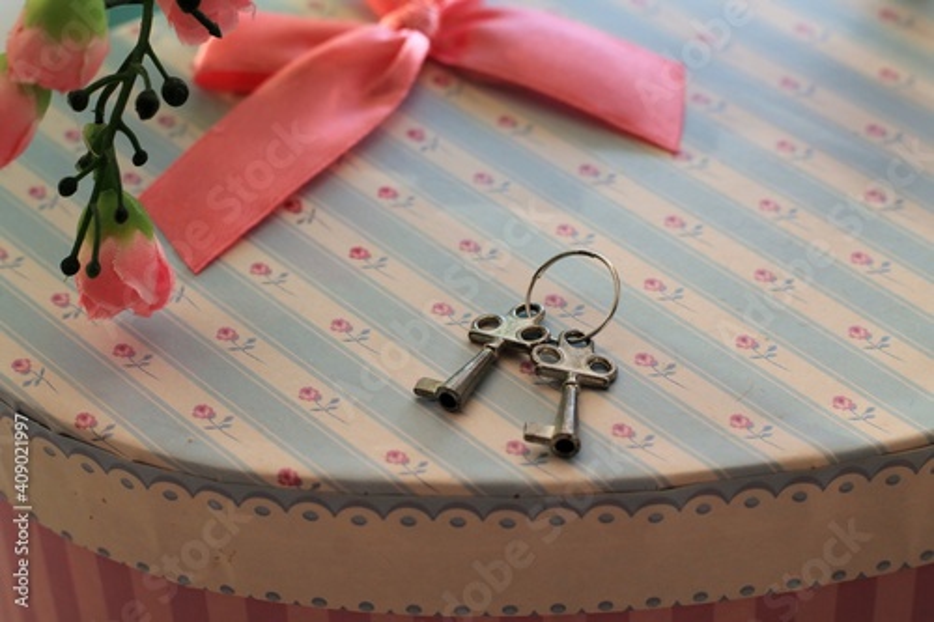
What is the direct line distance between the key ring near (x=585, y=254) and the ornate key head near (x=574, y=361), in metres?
roughly 0.026 m

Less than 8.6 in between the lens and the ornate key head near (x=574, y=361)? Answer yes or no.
no

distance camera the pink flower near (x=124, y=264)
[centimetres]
roughly 40.7 cm

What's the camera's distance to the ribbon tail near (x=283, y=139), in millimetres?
roughly 465 mm

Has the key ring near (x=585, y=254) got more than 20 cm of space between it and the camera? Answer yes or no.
yes

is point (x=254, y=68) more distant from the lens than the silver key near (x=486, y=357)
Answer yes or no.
yes

